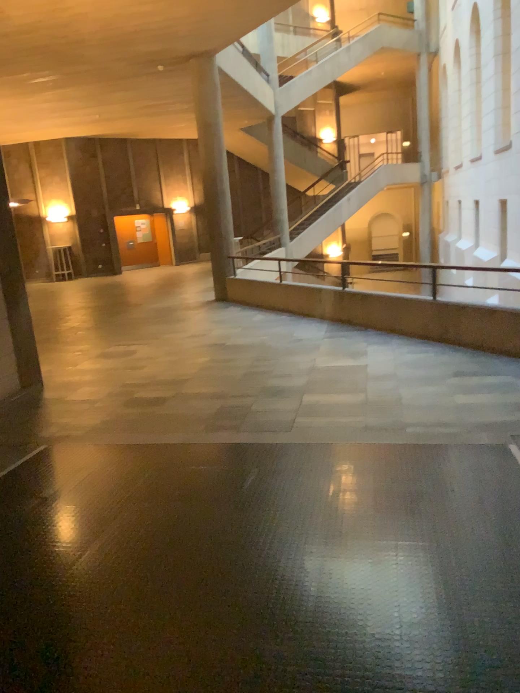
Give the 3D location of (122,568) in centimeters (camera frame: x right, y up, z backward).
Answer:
(-66, -111, -275)

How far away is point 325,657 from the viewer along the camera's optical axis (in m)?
2.07

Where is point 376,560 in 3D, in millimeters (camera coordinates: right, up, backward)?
(552, -1041, -2672)

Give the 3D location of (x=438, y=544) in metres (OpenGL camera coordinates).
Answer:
(0.88, -1.01, -2.79)

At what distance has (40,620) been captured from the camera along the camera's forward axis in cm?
242

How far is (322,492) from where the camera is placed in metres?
3.44

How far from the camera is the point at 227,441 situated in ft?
14.8

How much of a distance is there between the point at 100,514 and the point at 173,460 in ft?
2.85

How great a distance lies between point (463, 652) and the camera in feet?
6.74

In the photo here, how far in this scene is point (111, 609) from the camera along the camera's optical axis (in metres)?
2.45

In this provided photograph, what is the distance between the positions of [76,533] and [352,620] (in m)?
1.63

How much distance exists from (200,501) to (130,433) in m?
1.57

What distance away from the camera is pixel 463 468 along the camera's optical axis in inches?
144

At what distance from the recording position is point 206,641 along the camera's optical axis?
2.21 metres

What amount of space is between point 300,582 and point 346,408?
8.27ft

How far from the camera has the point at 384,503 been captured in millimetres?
3246
